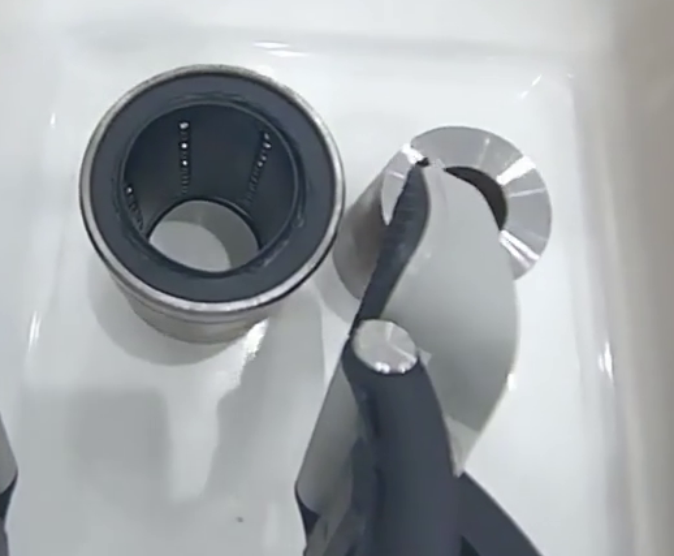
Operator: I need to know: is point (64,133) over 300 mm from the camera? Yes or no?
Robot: No
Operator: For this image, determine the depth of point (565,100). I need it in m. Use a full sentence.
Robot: The camera is separated from point (565,100) by 0.21 m.
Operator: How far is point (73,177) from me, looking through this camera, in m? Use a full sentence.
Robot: The z-distance from the camera to point (73,177) is 0.18 m.
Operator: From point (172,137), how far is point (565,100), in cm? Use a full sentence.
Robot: The actual distance between point (172,137) and point (565,100) is close to 14 cm.
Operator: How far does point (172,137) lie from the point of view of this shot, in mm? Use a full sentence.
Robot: In this image, the depth of point (172,137) is roughly 126 mm.
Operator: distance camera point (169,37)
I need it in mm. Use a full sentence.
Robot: From where the picture was taken, point (169,37) is about 189 mm away.
